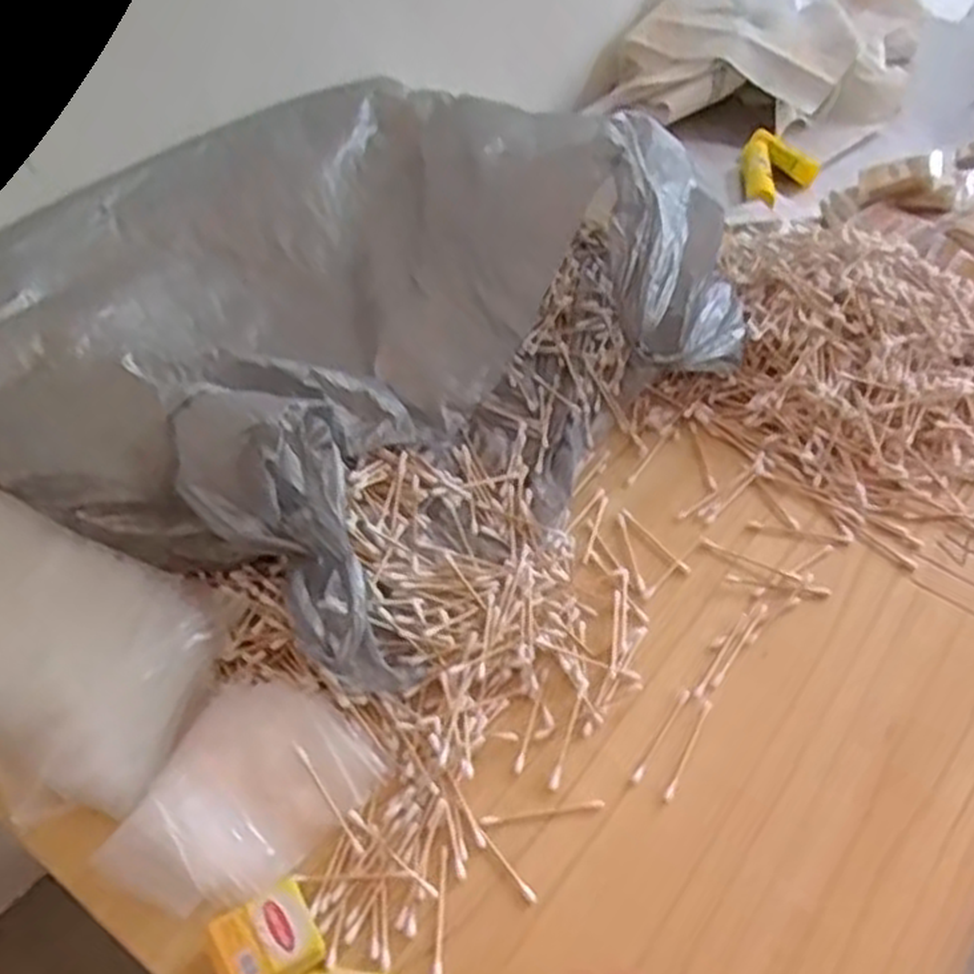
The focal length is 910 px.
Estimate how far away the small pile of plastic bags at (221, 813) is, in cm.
50.9
